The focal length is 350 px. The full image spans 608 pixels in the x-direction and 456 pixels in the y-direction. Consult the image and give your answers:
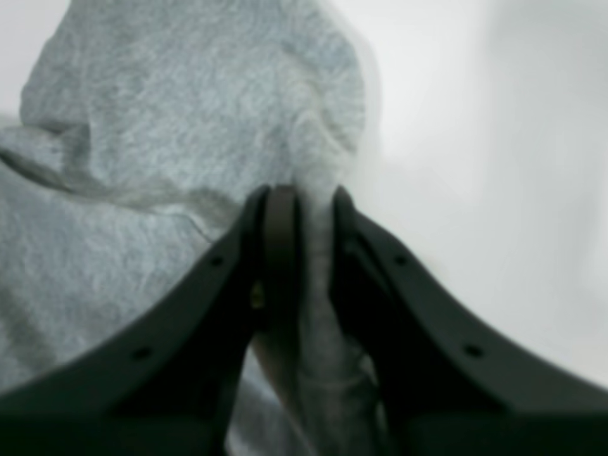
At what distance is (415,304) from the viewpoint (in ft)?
0.223

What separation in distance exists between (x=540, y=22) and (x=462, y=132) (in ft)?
0.134

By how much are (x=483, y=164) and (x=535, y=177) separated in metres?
0.015

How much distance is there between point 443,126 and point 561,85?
35mm

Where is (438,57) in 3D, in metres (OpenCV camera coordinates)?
(0.045, -0.057, 0.116)

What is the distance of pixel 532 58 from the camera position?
4.17 inches

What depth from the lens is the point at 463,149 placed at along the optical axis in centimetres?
10.9

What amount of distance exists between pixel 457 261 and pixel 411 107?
0.054 m

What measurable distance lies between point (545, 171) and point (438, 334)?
0.070m

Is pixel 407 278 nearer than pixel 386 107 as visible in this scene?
Yes

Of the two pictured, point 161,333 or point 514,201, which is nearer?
point 161,333

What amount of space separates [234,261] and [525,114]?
96 mm

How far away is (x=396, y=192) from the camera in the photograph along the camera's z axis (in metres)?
0.114

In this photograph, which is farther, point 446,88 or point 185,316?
point 446,88

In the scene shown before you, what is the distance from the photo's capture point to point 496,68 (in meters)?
0.109

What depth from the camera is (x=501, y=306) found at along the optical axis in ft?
0.321

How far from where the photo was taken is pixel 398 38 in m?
0.123

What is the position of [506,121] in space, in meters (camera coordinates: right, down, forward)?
(0.062, -0.033, 0.106)

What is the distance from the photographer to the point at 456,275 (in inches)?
4.07

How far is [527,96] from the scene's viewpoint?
0.344 feet

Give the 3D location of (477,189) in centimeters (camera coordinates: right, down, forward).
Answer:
(5.3, -1.2, 10.5)
